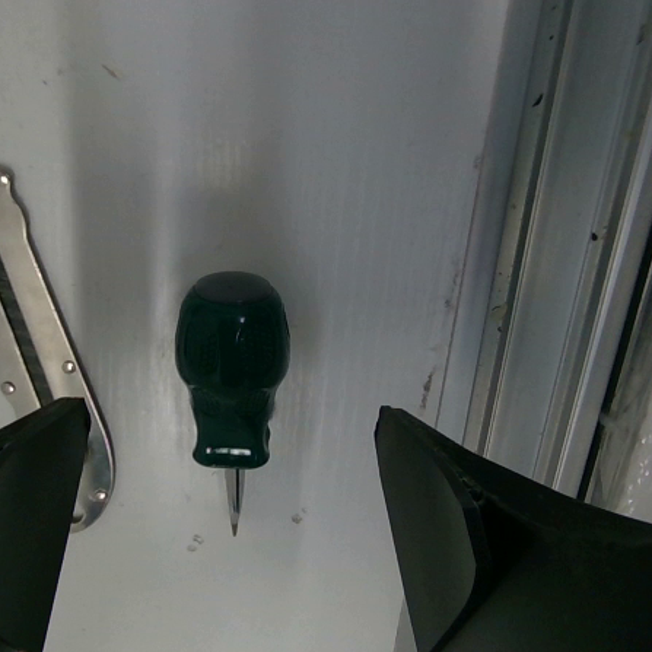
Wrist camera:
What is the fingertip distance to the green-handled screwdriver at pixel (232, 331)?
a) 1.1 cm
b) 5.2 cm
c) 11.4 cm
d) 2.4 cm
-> d)
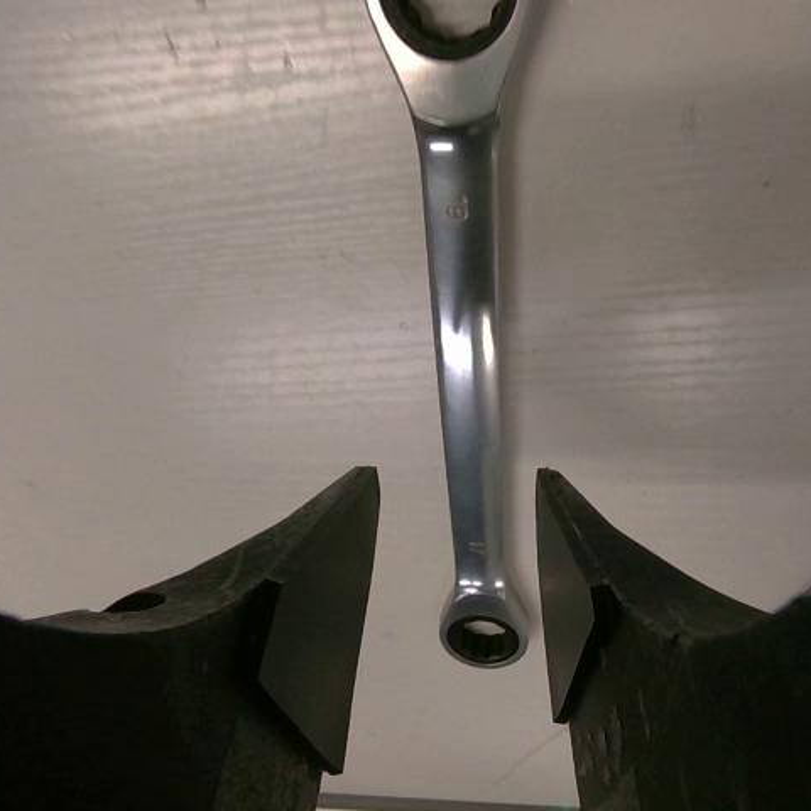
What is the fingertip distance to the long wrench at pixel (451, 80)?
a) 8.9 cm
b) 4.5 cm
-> a)
